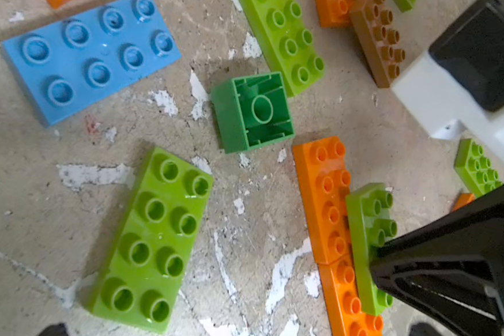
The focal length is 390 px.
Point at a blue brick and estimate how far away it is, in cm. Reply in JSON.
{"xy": [93, 57], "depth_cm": 15.2}
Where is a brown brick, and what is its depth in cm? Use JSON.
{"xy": [375, 34], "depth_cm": 25.6}
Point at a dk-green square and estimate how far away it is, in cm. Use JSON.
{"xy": [254, 114], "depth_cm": 18.1}
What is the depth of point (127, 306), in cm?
14.2
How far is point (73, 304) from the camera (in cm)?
14.4
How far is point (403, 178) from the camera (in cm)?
28.5
